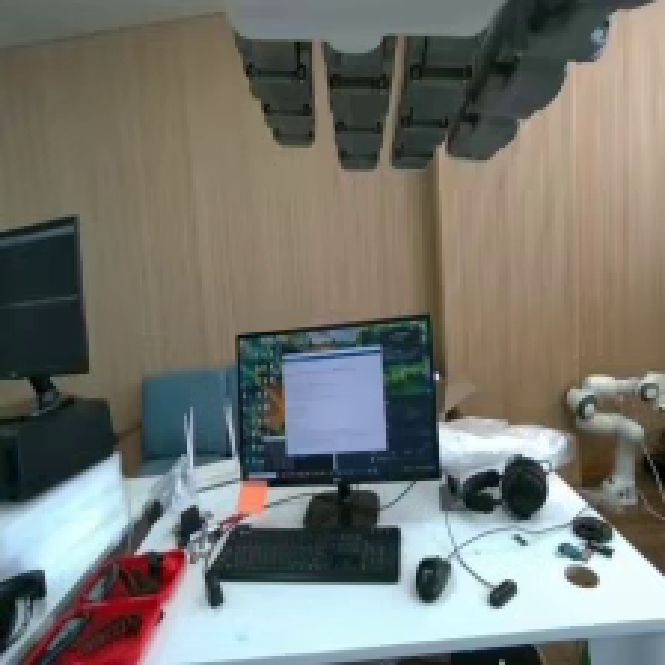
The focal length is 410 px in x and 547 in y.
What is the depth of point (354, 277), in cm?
281.7
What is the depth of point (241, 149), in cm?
281.4
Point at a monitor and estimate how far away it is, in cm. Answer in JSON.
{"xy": [345, 405], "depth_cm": 108.8}
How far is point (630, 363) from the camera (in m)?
2.630
